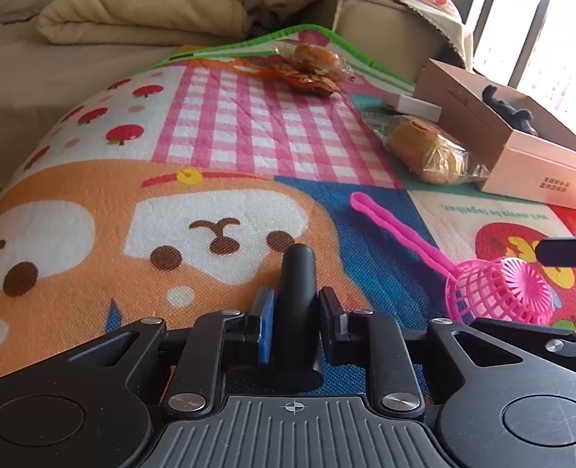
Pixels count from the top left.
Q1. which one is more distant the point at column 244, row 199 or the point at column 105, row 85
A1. point at column 105, row 85

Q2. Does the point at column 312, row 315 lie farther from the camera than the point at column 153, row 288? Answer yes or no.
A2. no

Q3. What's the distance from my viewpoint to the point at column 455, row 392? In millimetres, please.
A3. 68

